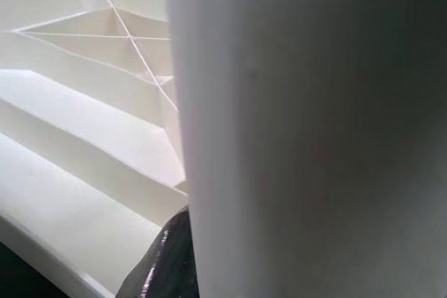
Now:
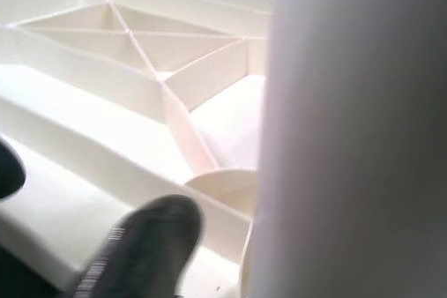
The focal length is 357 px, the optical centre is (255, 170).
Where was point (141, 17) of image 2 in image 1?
[142, 20]
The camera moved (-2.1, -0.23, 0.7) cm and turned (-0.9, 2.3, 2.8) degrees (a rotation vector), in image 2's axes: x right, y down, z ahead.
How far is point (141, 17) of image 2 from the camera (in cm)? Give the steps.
Match in image 1: (142, 20)
Lens distortion: small
Corrected for the turn = (142, 20) rotated by (0.9, -2.3, -2.8) degrees = (118, 17)
Parallax in x = 118 - 141 = -23 px
Pixels from centre = 118 - 255 = -137 px
Depth = (focal length * move right - pixels from centre * move ahead) / parallax = (357 * (-2.1) - (-137) * 0.7) / (-23) = (-749.7 - (-95.9)) / (-23) = -653.8 / (-23) = 28.4 cm
